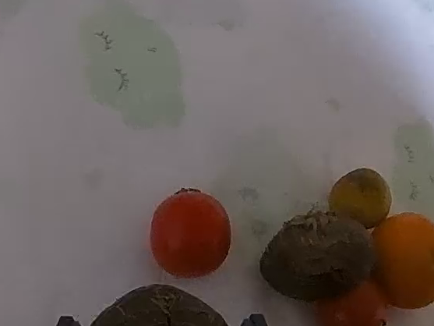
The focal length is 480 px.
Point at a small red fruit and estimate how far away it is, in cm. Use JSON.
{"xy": [353, 310], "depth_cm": 16.1}
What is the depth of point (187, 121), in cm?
20.0
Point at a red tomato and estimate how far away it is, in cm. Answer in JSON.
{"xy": [188, 232], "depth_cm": 15.7}
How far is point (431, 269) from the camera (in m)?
0.16
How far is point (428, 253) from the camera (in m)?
0.16
